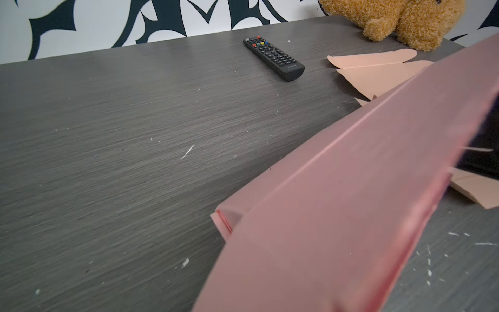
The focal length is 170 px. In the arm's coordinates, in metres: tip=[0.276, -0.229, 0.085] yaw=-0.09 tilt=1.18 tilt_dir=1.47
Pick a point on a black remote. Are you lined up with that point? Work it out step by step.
Black remote: at (279, 61)
Where the gripper would land, going straight down: (252, 272)
Gap right in the picture ≈ 0.049 m
Gap up in the picture ≈ 0.302 m
Picture right, in the arm's axes = (cos(yaw), sin(yaw)) = (cos(-0.09), sin(-0.09)) = (0.996, -0.090)
Picture up, in the arm's axes = (-sin(yaw), cos(yaw)) = (0.090, 0.996)
Move = gap right · picture right + gap up · picture up = 0.049 · (0.996, -0.090) + 0.302 · (0.090, 0.996) = (0.076, 0.296) m
Target = tip + move = (0.276, -0.229) + (0.076, 0.296) = (0.352, 0.067) m
Distance to move = √(0.076² + 0.296²) = 0.306 m
Lined up (within 0.02 m)? 0.306 ≥ 0.02, so no
